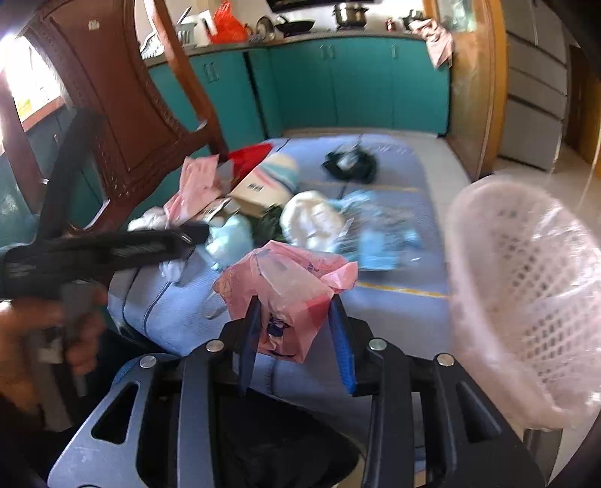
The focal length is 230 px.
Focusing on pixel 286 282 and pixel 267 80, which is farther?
pixel 267 80

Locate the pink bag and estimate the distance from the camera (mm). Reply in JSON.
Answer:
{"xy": [289, 289], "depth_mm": 121}

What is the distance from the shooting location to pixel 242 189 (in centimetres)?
28.5

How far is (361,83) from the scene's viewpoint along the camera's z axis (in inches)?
49.41

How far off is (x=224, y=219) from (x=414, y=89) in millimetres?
1625

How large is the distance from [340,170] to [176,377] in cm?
30.8

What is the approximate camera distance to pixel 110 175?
235mm

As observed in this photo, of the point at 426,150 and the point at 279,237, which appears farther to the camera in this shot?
the point at 426,150

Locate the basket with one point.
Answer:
[525,285]

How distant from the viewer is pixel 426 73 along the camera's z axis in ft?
3.405

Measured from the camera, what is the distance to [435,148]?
1259mm

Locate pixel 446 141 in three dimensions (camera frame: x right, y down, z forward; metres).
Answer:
(1.101, -0.757, 1.320)

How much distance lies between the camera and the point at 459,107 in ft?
3.282

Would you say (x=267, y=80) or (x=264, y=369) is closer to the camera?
(x=264, y=369)

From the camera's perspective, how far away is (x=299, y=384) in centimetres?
15.0

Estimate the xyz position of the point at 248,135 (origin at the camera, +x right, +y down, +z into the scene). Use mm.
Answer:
(-280, -619, 1195)

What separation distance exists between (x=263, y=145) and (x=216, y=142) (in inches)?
7.50

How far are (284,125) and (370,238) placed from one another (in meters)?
1.744

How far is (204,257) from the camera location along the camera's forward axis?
0.254 metres
